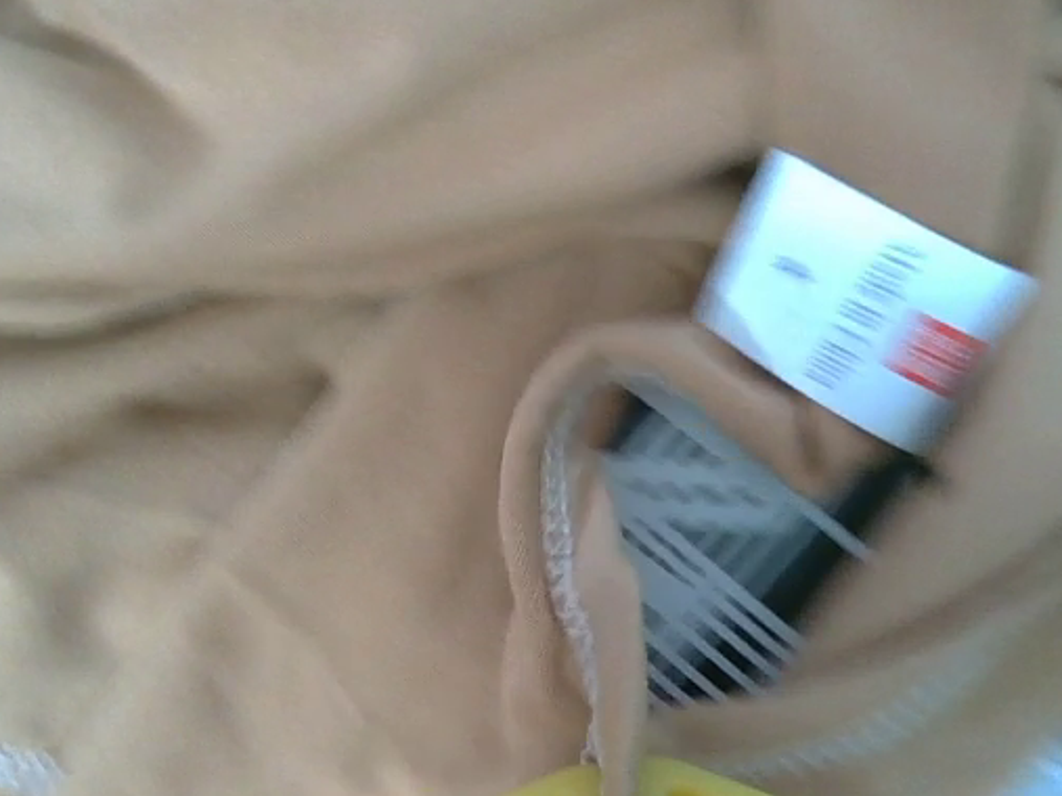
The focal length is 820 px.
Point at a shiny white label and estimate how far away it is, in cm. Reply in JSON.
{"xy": [872, 313], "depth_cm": 10.6}
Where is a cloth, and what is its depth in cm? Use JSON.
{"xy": [296, 258], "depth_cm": 10.6}
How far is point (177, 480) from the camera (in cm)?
12.2
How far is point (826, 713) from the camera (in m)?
0.116
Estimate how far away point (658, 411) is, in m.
0.117
